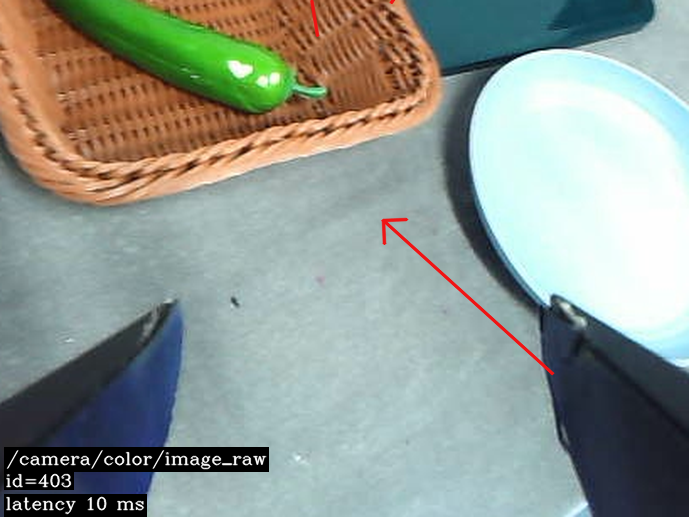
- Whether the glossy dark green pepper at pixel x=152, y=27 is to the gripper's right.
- no
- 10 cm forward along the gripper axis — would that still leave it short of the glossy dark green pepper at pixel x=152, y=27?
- yes
